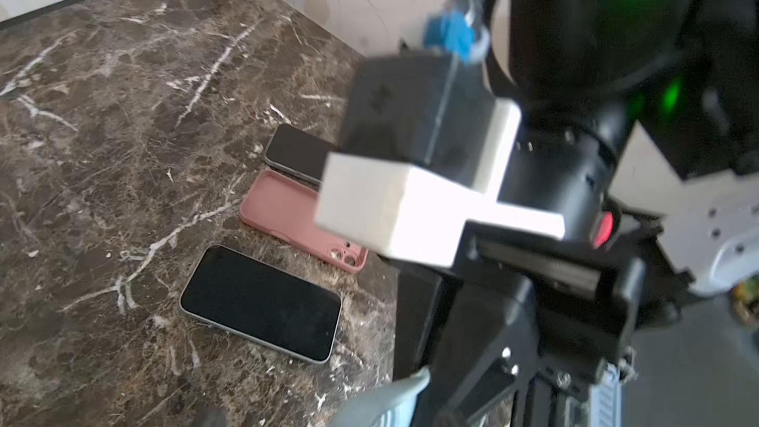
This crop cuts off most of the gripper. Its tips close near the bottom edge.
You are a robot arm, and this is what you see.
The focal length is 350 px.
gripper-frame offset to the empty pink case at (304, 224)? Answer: left by 2.7 centimeters, then down by 8.7 centimeters, then forward by 29.0 centimeters
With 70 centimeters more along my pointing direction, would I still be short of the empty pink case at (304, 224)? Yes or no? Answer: no
